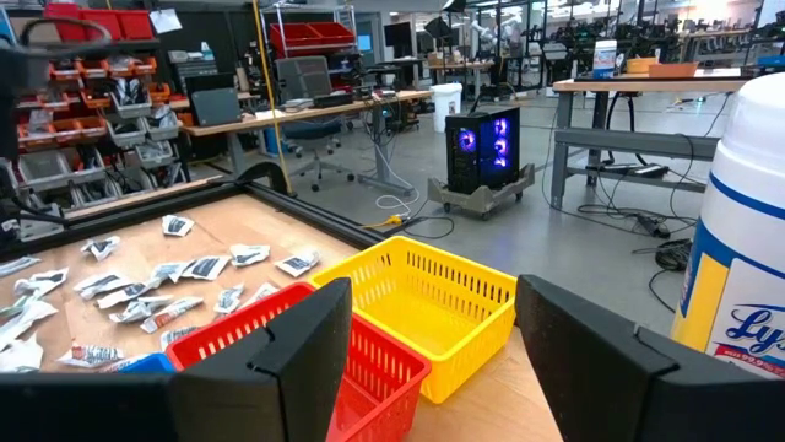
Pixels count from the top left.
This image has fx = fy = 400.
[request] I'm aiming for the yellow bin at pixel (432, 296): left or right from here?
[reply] Going by the photo, right.
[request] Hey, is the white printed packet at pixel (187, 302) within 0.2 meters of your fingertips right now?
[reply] Nope.
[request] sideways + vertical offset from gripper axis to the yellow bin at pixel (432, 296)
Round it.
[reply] Move 3 centimeters right and 14 centimeters down.
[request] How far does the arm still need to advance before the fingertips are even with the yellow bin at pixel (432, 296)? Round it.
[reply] Roughly 23 centimeters ahead of the tips.
